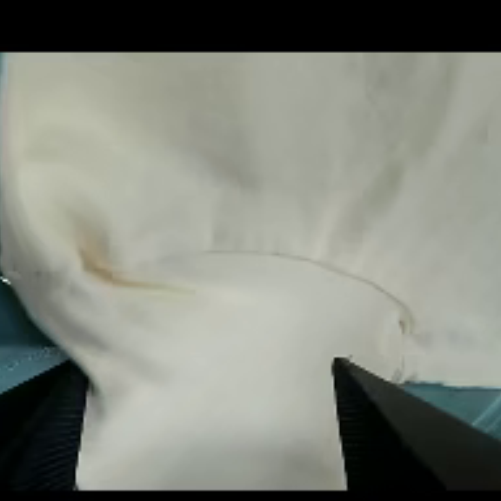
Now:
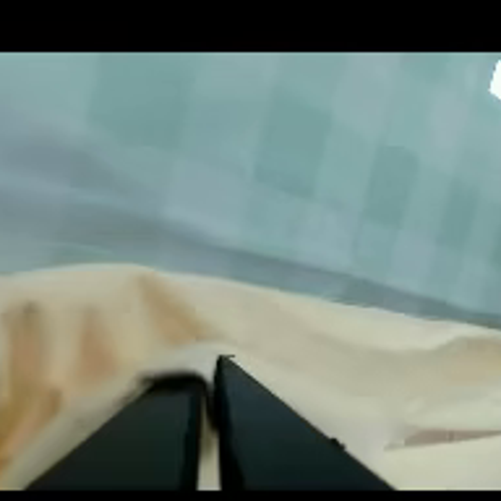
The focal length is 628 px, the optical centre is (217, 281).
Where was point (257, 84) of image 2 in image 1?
out of view
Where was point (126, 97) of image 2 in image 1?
out of view
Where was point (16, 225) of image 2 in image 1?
out of view
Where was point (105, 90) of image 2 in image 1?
out of view
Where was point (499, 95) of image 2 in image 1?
out of view
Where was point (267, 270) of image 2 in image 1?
out of view
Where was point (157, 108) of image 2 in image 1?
out of view
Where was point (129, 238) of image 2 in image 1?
out of view
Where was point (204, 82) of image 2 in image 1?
out of view
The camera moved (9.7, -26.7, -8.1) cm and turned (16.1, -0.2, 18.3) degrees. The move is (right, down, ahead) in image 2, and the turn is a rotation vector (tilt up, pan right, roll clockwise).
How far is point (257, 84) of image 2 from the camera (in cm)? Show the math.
Match in image 1: out of view, so can't triangulate
Estimated depth ≈ 22.7 cm
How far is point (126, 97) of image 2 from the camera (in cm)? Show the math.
Match in image 1: out of view, so can't triangulate
Estimated depth ≈ 19.5 cm
